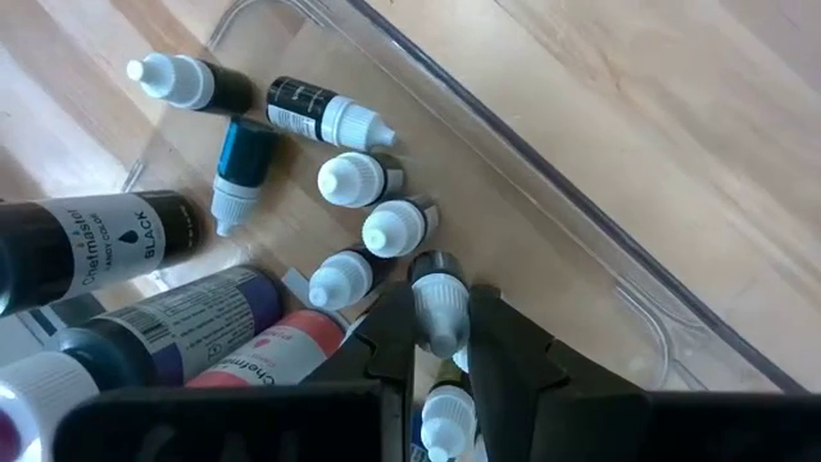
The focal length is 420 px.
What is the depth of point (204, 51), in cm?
17.7
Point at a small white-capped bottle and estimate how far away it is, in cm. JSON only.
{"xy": [312, 113], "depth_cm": 14.5}
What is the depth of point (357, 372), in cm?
6.2
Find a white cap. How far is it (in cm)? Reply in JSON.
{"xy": [340, 282], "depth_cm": 12.4}
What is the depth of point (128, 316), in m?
0.122
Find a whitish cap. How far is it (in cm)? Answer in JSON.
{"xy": [46, 383], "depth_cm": 9.7}
